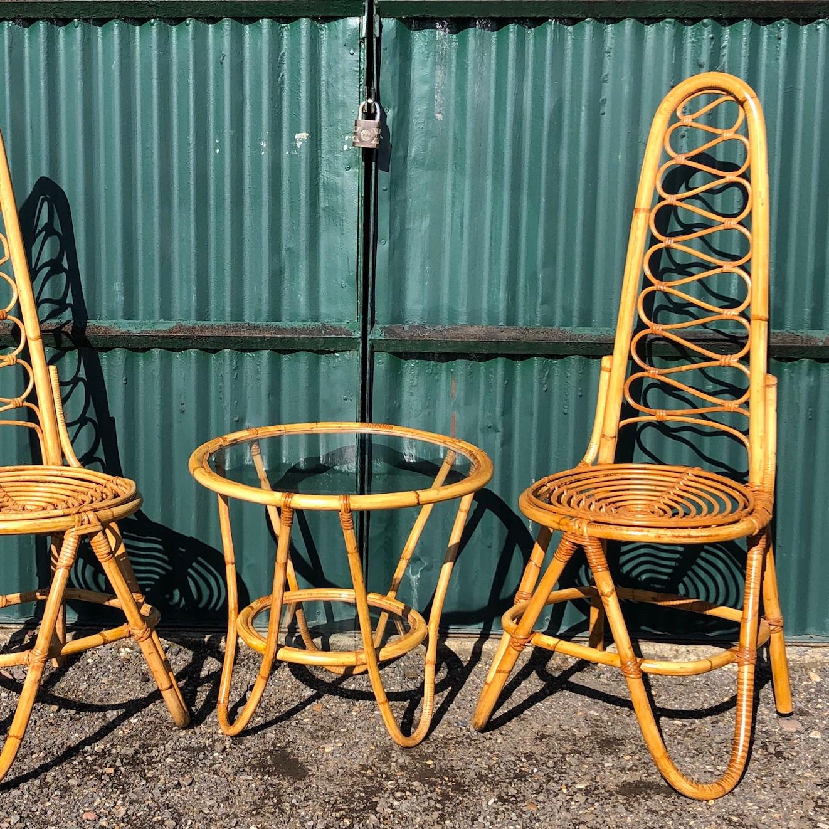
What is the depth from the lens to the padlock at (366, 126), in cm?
305.5
